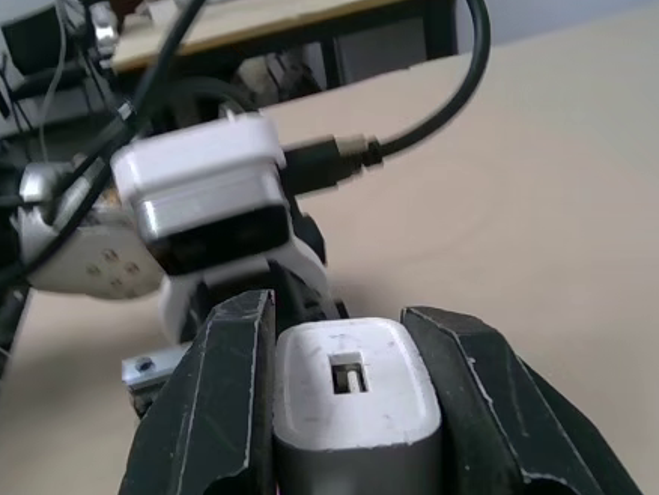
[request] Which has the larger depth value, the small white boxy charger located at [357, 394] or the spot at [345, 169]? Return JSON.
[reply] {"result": "spot at [345, 169]"}
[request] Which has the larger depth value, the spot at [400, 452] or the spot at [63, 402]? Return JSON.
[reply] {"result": "spot at [63, 402]"}
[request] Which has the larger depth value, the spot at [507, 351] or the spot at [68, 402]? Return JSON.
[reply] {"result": "spot at [68, 402]"}
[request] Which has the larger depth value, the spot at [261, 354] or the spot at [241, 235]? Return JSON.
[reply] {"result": "spot at [241, 235]"}
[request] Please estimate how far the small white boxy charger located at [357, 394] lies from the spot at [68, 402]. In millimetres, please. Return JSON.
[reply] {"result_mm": 242}
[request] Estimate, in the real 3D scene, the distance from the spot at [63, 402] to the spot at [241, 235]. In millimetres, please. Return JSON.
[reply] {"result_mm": 165}
